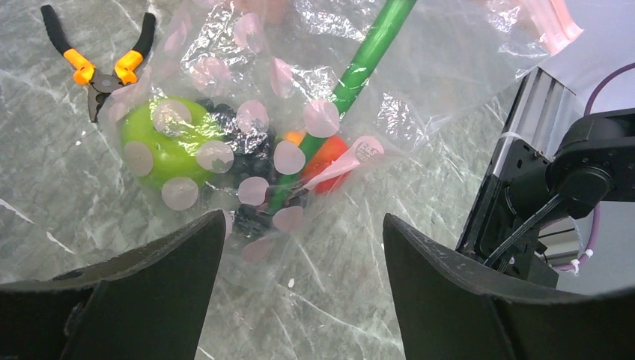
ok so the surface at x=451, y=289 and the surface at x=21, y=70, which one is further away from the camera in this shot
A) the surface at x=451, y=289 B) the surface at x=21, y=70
B)

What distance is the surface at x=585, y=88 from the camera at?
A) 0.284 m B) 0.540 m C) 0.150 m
B)

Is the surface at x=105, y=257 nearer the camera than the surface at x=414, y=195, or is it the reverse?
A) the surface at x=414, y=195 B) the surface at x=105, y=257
B)

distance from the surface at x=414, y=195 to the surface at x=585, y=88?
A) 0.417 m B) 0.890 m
A)

